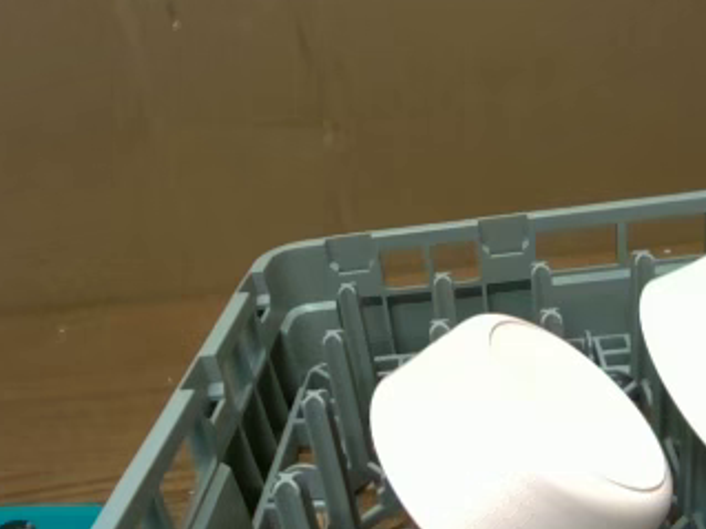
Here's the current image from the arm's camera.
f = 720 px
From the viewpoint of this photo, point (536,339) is 282mm away.
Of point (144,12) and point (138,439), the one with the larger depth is point (144,12).
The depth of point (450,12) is 554mm.
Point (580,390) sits 267mm from the camera.
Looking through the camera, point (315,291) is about 458mm away.
